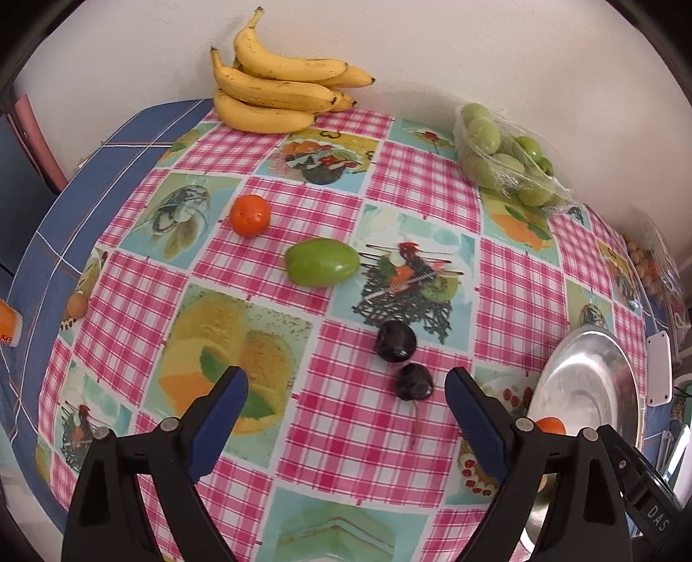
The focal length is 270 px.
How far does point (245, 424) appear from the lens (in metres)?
0.16

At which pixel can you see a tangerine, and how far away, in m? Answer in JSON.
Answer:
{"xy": [250, 215], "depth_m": 0.202}

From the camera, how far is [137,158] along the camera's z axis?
0.912 feet

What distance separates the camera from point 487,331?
0.671 ft

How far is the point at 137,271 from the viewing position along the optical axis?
202 millimetres

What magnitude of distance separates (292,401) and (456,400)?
0.383 feet

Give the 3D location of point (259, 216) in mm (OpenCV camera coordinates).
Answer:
(-71, -67, 205)

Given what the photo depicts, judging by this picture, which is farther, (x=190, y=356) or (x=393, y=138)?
(x=393, y=138)

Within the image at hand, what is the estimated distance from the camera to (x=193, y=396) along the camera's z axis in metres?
0.17

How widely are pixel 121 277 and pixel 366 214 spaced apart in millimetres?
257

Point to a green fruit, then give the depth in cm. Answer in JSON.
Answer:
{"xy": [322, 263], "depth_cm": 18.5}

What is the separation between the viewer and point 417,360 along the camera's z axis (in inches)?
7.53

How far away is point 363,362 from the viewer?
0.620 ft

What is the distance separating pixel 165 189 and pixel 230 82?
16.5 centimetres

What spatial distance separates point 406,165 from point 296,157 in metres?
0.13

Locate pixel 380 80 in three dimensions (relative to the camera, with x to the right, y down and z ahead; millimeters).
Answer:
(52, -314, 288)

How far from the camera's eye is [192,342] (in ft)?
0.60

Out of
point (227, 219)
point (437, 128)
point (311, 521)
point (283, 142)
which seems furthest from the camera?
point (437, 128)

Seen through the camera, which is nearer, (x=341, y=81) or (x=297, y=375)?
(x=297, y=375)
